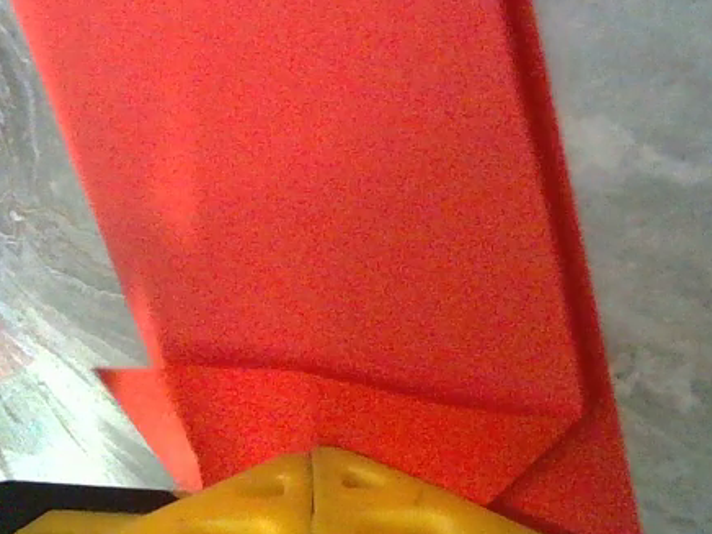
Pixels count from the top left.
> closer to camera: point (x=226, y=409) or point (x=603, y=531)? Tell me briefly.
Point (x=603, y=531), I think.
> is point (x=247, y=335) further away than 0.067 meters from cam
(Y/N)
Y
> Give me the range from the camera to point (x=218, y=28). Round it. Tell me briefly.
Roughly 0.08 meters.
> So how far is point (x=175, y=152) from point (x=247, y=335)? Round it. Tell me briefly.
approx 0.03 meters
> Estimate the distance from the camera to point (x=208, y=420). Round it. Tell me briefly.
Maybe 0.12 meters.
